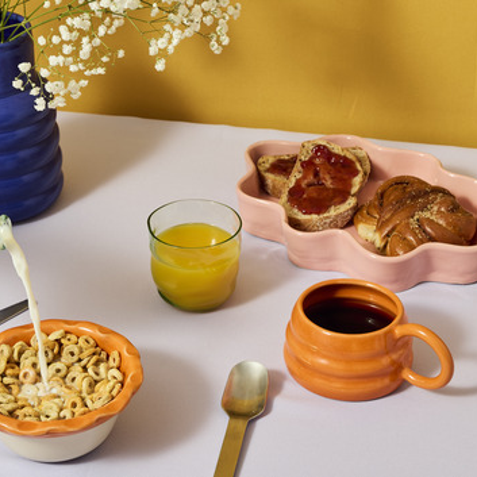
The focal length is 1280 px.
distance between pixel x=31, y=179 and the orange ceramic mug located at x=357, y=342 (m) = 0.4
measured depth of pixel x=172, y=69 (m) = 1.5
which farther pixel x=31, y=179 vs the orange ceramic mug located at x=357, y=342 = pixel x=31, y=179
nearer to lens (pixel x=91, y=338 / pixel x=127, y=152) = pixel x=91, y=338
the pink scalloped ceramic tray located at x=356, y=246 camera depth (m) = 1.2
